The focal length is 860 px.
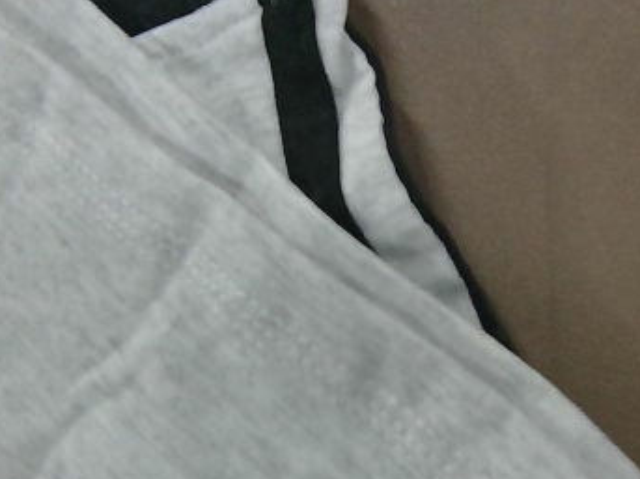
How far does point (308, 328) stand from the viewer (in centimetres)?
15.5

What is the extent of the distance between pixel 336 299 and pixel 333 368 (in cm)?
1.2

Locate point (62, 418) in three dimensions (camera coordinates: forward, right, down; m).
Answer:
(0.169, -0.048, 0.034)

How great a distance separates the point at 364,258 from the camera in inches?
6.07

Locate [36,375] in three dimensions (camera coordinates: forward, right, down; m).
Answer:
(0.172, -0.054, 0.026)

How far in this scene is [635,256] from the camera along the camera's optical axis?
0.479ft

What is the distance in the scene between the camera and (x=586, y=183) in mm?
150

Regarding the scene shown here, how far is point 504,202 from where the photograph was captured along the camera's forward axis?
15.4cm

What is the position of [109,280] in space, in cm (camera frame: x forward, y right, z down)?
(16.9, -4.0, 0.8)

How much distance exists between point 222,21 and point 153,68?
16mm

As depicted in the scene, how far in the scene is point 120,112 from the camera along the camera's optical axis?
0.564ft

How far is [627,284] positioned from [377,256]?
0.145 feet

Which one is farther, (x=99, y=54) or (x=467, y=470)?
(x=99, y=54)

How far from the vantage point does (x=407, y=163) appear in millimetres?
159

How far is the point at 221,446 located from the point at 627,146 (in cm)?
9.1

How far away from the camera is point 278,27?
16.4 centimetres

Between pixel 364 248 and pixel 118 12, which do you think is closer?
pixel 364 248

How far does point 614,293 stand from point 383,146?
0.160 feet

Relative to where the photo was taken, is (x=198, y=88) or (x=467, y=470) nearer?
(x=467, y=470)

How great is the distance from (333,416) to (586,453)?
0.044 metres

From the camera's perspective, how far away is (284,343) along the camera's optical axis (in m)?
0.156
